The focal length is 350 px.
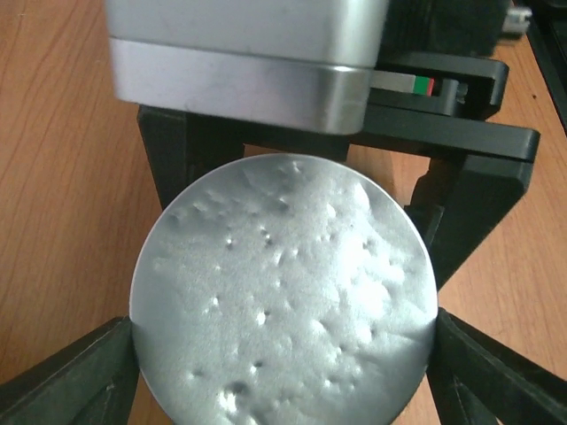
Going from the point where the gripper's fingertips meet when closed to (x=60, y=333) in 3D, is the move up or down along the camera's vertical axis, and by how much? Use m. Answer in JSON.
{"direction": "down", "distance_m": 0.018}

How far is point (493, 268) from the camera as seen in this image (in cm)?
16.5

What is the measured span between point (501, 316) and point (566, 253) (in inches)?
1.95

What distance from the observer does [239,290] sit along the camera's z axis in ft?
0.310

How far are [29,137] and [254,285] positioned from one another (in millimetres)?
174

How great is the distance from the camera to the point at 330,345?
88mm

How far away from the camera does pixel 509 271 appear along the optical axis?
6.50 inches

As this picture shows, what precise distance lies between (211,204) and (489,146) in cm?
7.6

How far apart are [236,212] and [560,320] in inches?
6.26

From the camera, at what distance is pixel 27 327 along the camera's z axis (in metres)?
0.152

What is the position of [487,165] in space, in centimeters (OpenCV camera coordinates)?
(5.4, -1.3, 8.9)

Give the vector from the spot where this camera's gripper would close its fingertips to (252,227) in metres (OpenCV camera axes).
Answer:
(-0.008, -0.030, 0.004)

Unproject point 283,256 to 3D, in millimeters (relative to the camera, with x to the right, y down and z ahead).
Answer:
(1, 12, 97)

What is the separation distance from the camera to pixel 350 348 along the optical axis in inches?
3.47

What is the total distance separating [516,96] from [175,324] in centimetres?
23.0

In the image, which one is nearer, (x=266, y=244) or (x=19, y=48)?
(x=266, y=244)

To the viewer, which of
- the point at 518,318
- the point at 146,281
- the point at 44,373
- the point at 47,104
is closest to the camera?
the point at 44,373

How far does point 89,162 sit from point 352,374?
17.0 cm

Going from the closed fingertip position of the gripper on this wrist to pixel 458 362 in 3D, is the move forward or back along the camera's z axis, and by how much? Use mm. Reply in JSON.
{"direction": "back", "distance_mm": 18}

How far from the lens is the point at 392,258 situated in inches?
3.76

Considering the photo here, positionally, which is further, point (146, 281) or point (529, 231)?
point (529, 231)

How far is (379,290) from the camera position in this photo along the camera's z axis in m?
0.093

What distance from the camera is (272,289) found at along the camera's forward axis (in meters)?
0.094

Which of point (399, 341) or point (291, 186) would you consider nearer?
point (399, 341)

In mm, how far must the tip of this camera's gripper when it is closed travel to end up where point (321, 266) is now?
23

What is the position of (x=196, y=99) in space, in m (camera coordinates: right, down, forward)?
(-0.015, -0.021, 0.062)

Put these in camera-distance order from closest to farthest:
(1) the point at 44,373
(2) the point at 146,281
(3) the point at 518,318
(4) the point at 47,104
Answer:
(1) the point at 44,373 → (2) the point at 146,281 → (3) the point at 518,318 → (4) the point at 47,104
